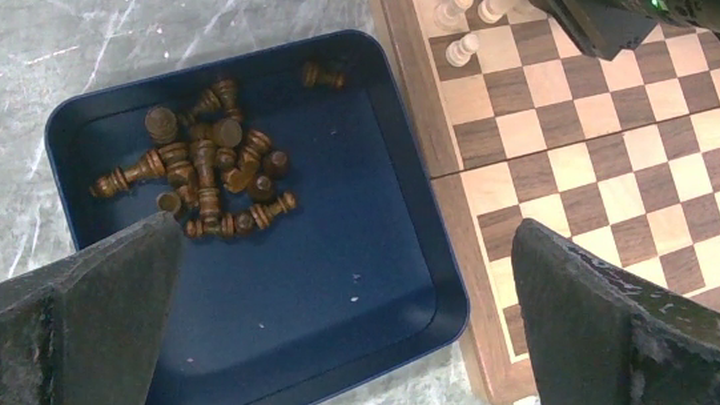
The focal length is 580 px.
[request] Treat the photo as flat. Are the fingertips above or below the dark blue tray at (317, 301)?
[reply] above
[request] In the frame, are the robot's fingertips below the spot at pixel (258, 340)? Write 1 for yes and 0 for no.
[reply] 0
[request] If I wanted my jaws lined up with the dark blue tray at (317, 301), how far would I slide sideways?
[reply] left: 2.6cm
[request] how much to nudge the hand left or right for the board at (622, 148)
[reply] right: 18.0cm
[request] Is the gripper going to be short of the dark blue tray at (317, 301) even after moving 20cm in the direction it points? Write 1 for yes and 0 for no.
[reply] 0
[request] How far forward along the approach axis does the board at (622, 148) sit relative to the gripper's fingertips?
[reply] approximately 17.6cm
